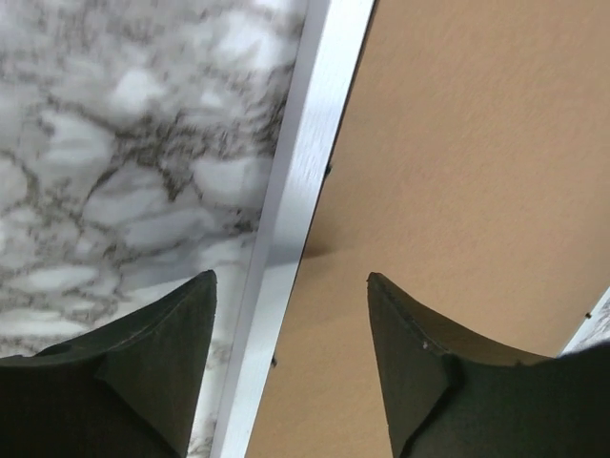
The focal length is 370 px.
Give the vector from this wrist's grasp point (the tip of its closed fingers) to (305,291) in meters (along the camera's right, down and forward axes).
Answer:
(0.005, 0.008, 0.025)

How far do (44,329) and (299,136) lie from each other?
0.396ft

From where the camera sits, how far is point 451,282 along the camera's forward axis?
215mm

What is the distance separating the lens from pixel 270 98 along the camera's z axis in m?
0.13

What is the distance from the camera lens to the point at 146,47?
0.362ft

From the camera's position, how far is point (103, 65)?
0.11 meters

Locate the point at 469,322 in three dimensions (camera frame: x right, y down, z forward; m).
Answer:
(0.106, 0.058, 0.245)

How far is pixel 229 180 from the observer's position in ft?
0.47

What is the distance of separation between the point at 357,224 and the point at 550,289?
0.628 ft

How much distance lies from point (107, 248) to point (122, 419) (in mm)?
78

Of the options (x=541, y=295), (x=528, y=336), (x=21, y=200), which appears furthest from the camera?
(x=528, y=336)

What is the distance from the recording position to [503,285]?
0.24m

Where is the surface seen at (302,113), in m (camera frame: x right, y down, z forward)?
(-0.002, -0.041, 0.126)

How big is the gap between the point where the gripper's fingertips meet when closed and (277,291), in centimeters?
1.5

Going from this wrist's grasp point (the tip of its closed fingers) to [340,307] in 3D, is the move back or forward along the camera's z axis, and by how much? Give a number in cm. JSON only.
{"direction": "forward", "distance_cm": 4.0}

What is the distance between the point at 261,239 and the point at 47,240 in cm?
7.5

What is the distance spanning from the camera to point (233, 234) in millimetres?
155

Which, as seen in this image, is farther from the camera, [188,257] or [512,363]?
[188,257]

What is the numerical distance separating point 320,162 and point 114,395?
9.8 cm

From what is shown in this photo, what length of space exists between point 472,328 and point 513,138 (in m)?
0.13

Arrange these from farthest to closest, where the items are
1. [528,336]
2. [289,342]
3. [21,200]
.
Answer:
1. [528,336]
2. [289,342]
3. [21,200]

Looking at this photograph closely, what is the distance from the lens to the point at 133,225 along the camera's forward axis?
5.33 inches

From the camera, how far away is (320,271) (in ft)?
0.56

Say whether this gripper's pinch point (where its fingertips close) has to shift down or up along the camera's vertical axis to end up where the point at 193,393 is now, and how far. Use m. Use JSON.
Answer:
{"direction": "down", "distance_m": 0.032}

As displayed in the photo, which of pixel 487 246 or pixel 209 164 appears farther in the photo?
pixel 487 246

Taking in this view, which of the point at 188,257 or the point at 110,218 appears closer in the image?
the point at 110,218

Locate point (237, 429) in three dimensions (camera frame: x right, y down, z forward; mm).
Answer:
(-38, 105, 198)
